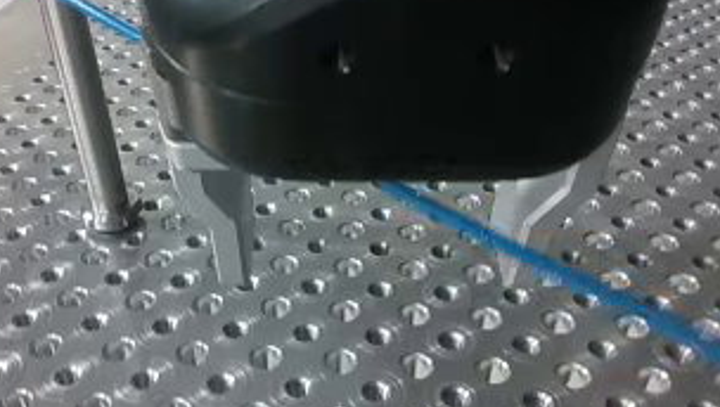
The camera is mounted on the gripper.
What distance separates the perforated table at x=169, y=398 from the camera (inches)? About 7.0 in
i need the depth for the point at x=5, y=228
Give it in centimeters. About 23.5 cm
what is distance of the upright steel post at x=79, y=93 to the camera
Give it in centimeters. About 21.0 cm
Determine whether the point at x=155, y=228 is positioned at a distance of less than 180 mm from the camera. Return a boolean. False
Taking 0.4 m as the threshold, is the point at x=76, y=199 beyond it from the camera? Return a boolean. False
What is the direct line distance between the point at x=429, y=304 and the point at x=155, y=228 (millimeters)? About 95 mm
